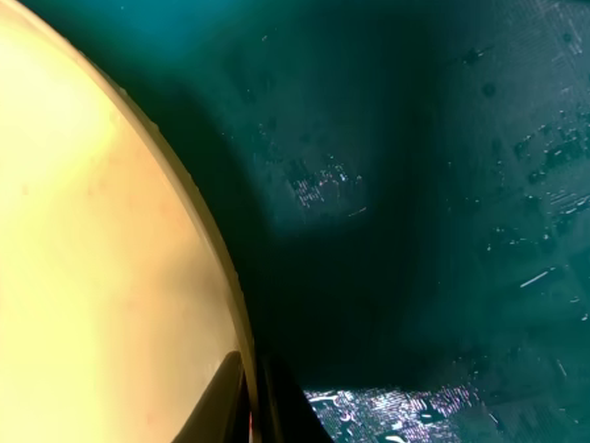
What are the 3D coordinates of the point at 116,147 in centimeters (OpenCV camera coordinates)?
(-4.0, -1.6, 9.1)

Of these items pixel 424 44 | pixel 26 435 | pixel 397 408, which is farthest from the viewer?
pixel 26 435

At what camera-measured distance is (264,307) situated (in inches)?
3.76

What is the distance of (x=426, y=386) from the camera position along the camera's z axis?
0.305 feet

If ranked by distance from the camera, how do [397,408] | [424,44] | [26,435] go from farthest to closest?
[26,435], [397,408], [424,44]

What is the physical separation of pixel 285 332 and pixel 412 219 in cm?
3.7

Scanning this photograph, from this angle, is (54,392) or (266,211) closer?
(266,211)

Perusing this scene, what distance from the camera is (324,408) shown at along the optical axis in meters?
0.099

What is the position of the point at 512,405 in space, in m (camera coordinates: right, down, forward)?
(0.043, 0.037, 0.090)

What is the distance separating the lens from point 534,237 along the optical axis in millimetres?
80

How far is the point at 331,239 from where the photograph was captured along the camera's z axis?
0.289ft

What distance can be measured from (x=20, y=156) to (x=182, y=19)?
53 millimetres

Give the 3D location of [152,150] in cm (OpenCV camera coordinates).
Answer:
(-3.1, -1.5, 8.9)

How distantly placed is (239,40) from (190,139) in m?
0.022

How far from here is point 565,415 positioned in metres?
0.088

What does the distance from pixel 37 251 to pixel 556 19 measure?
0.119m

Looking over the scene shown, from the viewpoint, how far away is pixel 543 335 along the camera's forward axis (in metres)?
0.084

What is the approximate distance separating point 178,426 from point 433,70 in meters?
0.098

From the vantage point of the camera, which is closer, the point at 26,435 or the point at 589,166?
the point at 589,166

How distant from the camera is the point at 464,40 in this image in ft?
0.242

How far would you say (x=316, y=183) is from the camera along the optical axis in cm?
8.6

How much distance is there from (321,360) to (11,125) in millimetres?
91
